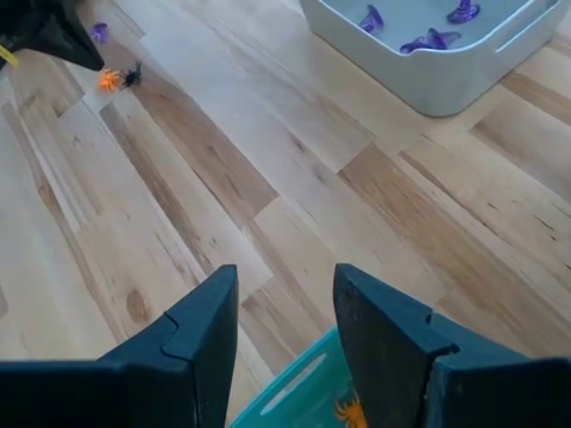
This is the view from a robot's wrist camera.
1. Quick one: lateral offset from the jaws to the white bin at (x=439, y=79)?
0.109 m to the right
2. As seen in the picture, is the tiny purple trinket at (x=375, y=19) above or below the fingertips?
above
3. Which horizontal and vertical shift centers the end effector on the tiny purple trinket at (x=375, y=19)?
0.095 m to the right / 0.098 m up
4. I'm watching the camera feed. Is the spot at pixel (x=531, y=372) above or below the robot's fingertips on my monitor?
below
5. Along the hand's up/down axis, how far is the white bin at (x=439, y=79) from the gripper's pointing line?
0.051 m up
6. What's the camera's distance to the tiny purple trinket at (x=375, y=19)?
~0.338 m
